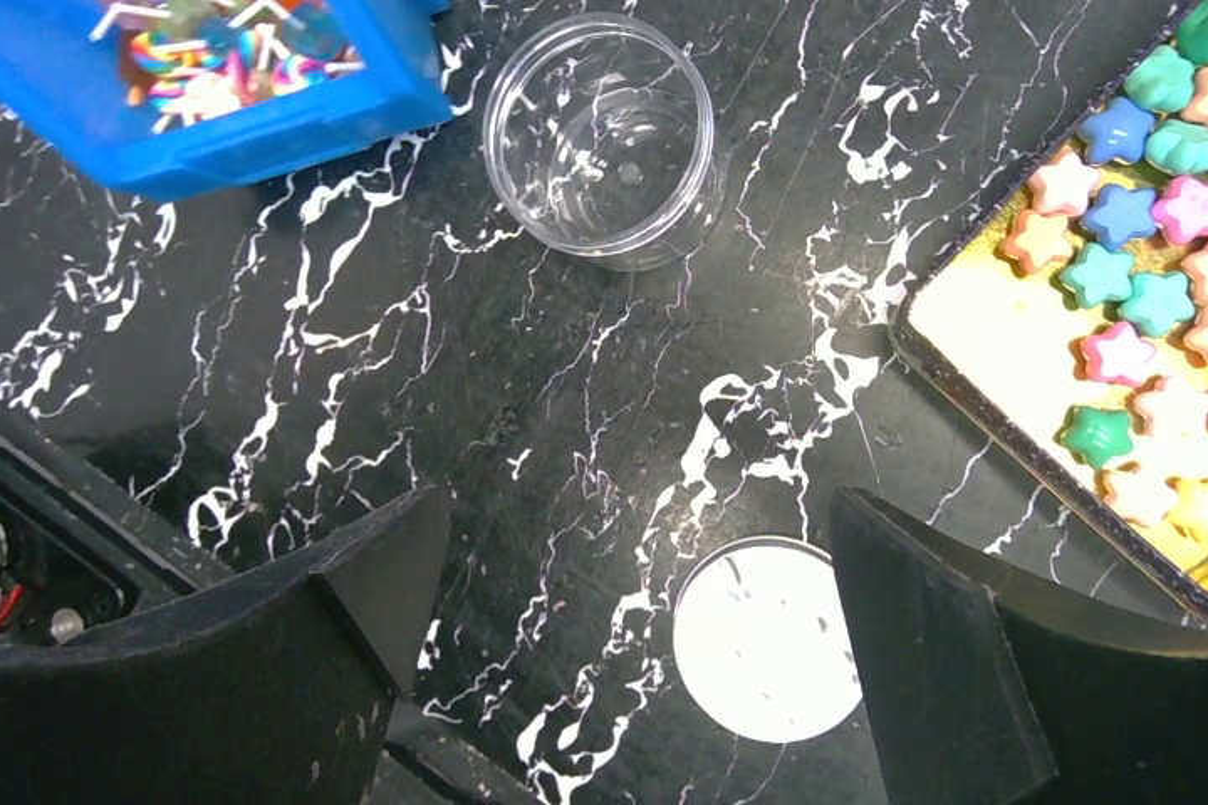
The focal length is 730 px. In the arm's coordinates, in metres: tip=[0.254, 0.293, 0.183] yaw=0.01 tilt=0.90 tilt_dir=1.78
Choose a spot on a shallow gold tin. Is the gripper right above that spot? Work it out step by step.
Shallow gold tin: at (1002, 322)
Going straight down, the gripper lands at: (730, 456)
Offset right in the image ≈ 0.107 m
Offset up in the image ≈ 0.053 m
Image right, in the arm's axes = (cos(yaw), sin(yaw)) = (cos(0.01), sin(0.01)) = (1.000, 0.010)
Image up, in the arm's axes = (-sin(yaw), cos(yaw)) = (-0.010, 1.000)
Move = offset right × image right + offset up × image up = 0.107 × (1.000, 0.010) + 0.053 × (-0.010, 1.000) = (0.106, 0.054) m
Goal = tip + move = (0.254, 0.293) + (0.106, 0.054) = (0.360, 0.347) m
Length of the move = √(0.106² + 0.054²) = 0.119 m
Lined up (within 0.02 m)? 0.119 ≥ 0.02, so no
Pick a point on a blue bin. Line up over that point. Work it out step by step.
Blue bin: at (14, 42)
Going straight down, the gripper lands at: (730, 456)
Offset right in the image ≈ -0.254 m
Offset up in the image ≈ 0.157 m
Image right, in the arm's axes = (cos(yaw), sin(yaw)) = (cos(0.01), sin(0.01)) = (1.000, 0.010)
Image up, in the arm's axes = (-sin(yaw), cos(yaw)) = (-0.010, 1.000)
Move = offset right × image right + offset up × image up = -0.254 × (1.000, 0.010) + 0.157 × (-0.010, 1.000) = (-0.256, 0.154) m
Goal = tip + move = (0.254, 0.293) + (-0.256, 0.154) = (-0.002, 0.447) m
Length of the move = √((-0.256)² + 0.154²) = 0.299 m
Lined up before the move (within 0.02 m)? 0.299 ≥ 0.02, so no
